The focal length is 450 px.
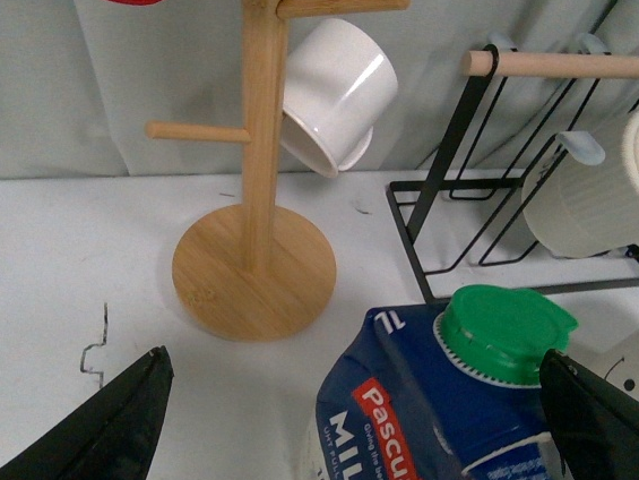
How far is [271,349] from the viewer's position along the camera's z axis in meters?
0.315

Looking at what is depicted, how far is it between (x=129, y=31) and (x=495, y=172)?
0.348 meters

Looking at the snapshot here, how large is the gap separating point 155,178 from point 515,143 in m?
0.324

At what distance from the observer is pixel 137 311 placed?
0.318 metres

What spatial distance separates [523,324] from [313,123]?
0.545 feet

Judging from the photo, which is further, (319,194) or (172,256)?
(319,194)

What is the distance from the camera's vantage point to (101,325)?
1.009 ft

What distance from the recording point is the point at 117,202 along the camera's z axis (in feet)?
1.235

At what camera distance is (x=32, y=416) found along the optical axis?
26.5 centimetres

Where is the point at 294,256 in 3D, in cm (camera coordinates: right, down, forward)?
(-1.9, 1.3, 35.2)

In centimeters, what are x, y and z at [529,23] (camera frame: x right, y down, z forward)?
(14.7, -15.1, 32.3)

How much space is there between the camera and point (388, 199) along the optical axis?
0.422 m

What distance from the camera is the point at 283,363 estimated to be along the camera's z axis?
310mm

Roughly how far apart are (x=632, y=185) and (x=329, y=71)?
177 mm

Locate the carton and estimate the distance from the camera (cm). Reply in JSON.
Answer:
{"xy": [420, 444], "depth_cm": 12.5}

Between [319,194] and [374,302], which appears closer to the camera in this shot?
[374,302]

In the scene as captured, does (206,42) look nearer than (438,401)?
No

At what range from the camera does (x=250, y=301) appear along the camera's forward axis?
12.70 inches
